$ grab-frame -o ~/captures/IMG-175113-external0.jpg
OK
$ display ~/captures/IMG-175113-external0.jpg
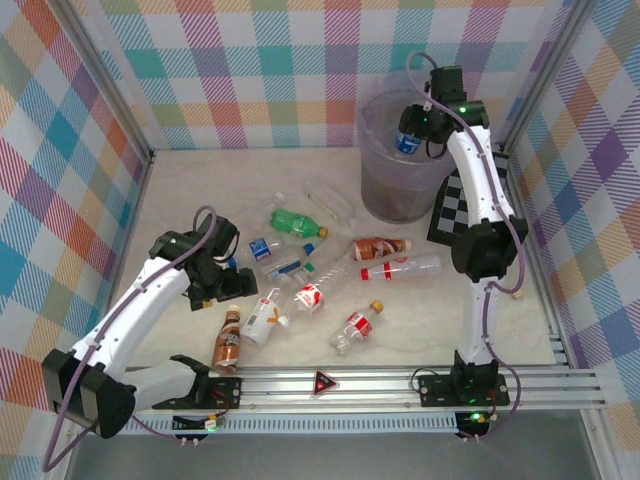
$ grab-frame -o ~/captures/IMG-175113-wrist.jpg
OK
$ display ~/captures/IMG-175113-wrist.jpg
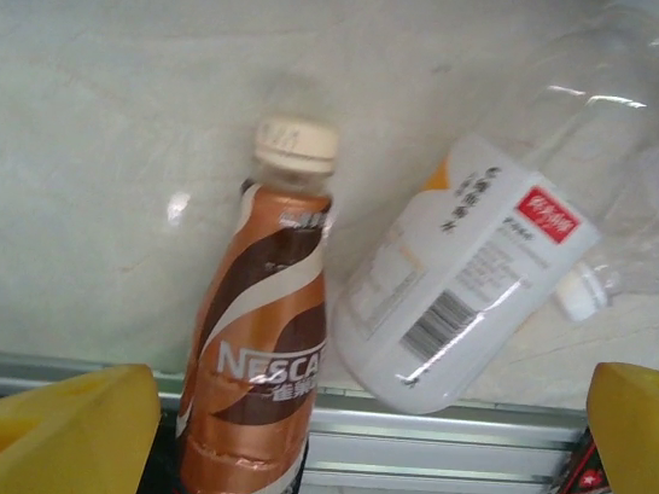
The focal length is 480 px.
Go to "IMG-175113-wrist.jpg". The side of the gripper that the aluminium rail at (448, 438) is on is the right.
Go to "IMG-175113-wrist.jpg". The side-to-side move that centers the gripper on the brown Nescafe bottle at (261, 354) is 4.1 cm left.
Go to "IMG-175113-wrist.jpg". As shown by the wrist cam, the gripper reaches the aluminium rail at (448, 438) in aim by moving down.
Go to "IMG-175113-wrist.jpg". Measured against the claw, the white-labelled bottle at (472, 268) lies right.
